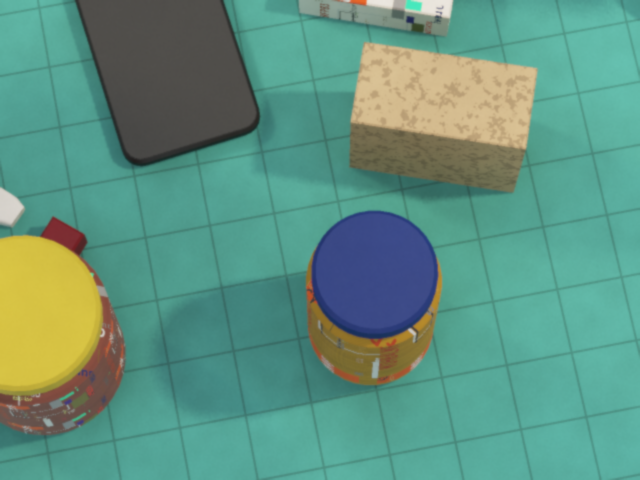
Q1. Camera-to-jar at [372, 297] range?
A1. Depth: 1.021 m.

Q2. Camera-to-box at [441, 117] range?
A2. Roughly 1.083 m from the viewpoint.

Q3. Along the viewing direction, how far away is the spot at [134, 227]?
A3. That's 1.148 m.

Q4. What's the depth of the spot at [447, 256] in this frame?
A4. Its depth is about 1.144 m.

